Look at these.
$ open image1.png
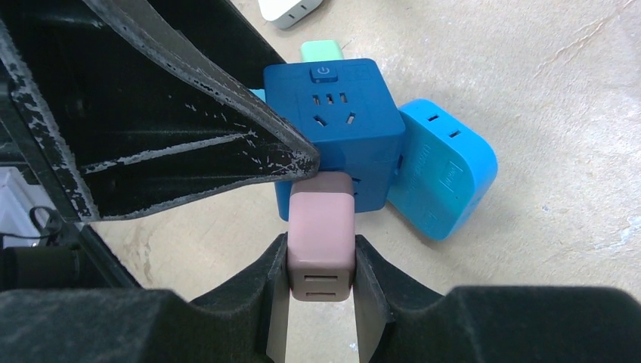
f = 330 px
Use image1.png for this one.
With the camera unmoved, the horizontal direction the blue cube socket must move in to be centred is left.
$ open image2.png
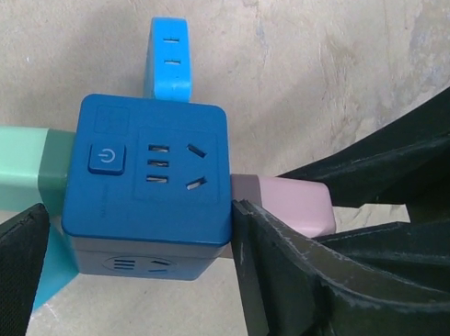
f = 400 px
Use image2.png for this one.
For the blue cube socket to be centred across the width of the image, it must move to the right.
